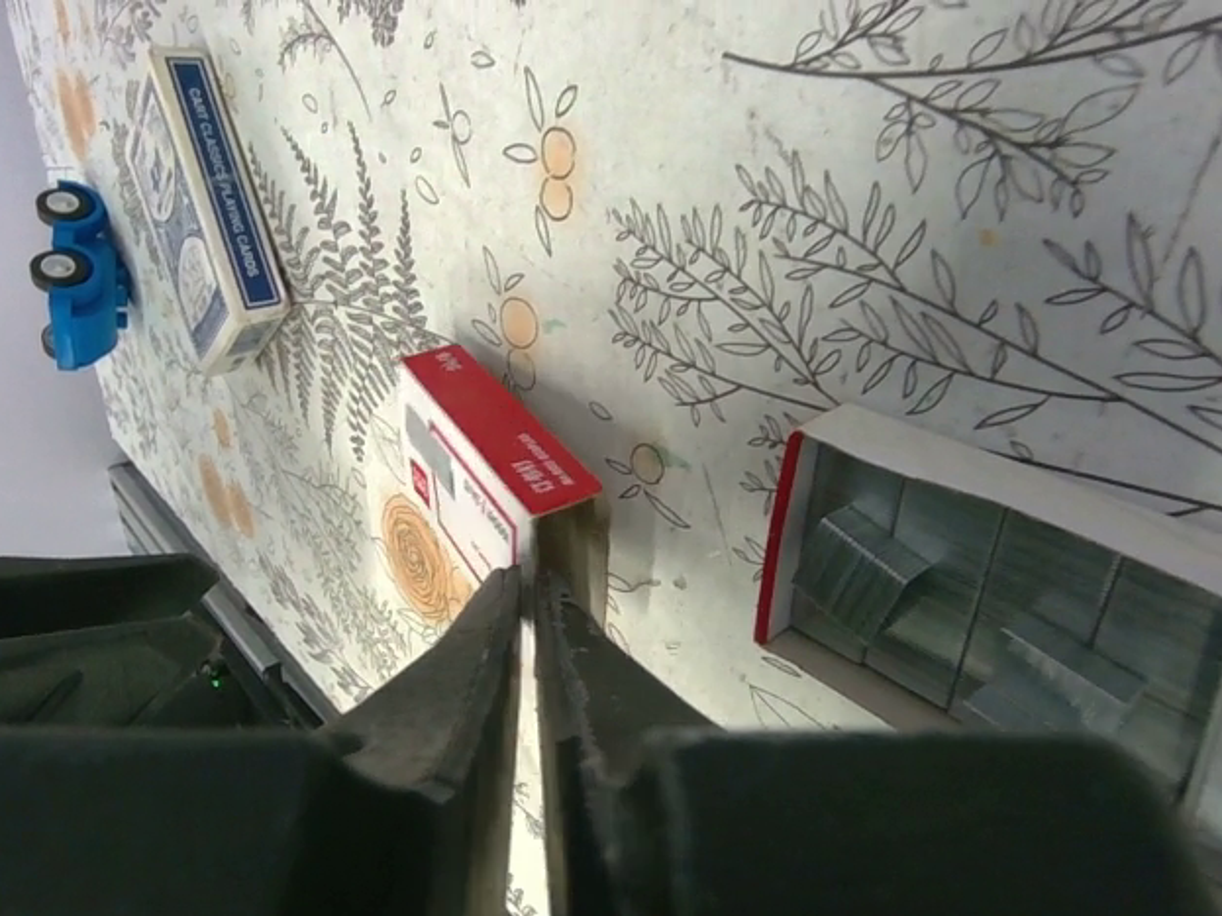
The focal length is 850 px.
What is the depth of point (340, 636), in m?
0.331
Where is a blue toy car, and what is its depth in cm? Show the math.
Location: (81, 273)
Edges: (33, 281), (124, 266)
Apparent span = sqrt((124 - 33)**2 + (281 - 266)**2) = 92 px
Physical span ~ 4.6 cm
Depth = focal length * physical span / apparent span = 850 * 4.6 / 92 = 42.5 cm
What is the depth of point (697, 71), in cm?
12.4
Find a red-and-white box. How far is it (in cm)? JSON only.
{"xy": [509, 495], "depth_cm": 14.8}
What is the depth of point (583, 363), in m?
0.164
